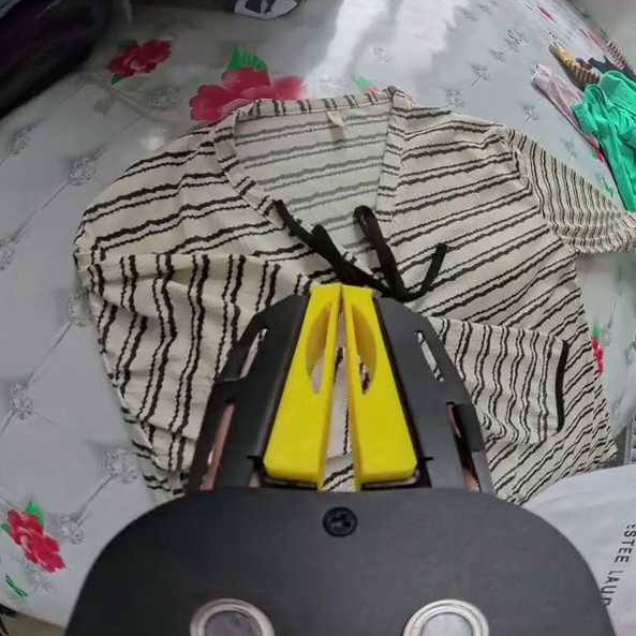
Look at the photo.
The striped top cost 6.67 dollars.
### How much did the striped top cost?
6.67 dollars

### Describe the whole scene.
A cream top with black wavy stripes and a black tie at the neck is spread out on a pale covering printed with red flowers. A black gripper with yellow fingers reaches over it from the bottom of the view. A green cloth and other fabrics lie at the upper right, and a white item with lettering is at the lower right.

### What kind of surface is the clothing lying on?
A pale covering with red flowers

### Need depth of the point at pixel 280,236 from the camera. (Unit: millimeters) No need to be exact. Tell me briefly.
Estimated at 276 millimetres.

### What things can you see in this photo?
Striped top, floral covering, green cloth, white item with lettering, gripper

